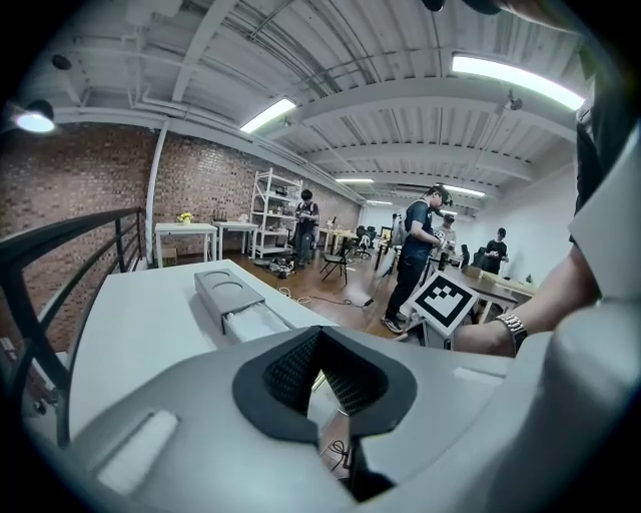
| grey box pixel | <225, 290> |
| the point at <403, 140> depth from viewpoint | 7.5 ft |
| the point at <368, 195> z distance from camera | 17.5 ft |
